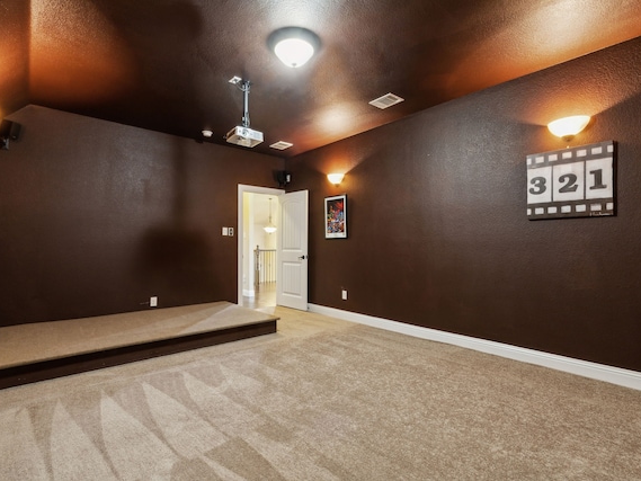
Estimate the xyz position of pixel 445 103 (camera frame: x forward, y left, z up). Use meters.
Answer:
(3.83, -1.47, 1.62)

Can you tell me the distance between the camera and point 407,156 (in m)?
4.27

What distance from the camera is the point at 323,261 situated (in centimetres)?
546

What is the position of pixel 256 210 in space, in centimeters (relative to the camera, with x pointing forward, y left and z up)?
(954, 191, 90)

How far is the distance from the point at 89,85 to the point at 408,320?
4472 millimetres

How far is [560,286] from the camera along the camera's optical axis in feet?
10.0

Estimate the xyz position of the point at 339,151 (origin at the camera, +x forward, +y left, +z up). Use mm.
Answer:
(5198, -301, 1431)

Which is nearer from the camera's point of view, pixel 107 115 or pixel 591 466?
pixel 591 466

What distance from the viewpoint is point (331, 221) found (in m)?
5.31

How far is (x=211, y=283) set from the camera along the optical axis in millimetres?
5231

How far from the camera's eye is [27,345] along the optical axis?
296cm

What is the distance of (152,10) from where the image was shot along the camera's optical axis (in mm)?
2203

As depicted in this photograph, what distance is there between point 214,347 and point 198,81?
282 centimetres

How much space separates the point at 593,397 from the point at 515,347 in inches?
31.9

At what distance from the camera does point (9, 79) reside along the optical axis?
2832 millimetres

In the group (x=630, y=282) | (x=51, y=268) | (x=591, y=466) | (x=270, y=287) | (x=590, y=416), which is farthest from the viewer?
(x=270, y=287)

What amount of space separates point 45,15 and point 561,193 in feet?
14.2

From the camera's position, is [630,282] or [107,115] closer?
[630,282]

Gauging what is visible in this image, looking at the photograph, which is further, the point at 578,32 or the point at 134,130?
the point at 134,130

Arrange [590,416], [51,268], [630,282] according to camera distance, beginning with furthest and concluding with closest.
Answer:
[51,268] > [630,282] > [590,416]

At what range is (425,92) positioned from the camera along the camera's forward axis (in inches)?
138

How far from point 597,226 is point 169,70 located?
4.07 m

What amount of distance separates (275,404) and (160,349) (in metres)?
1.66
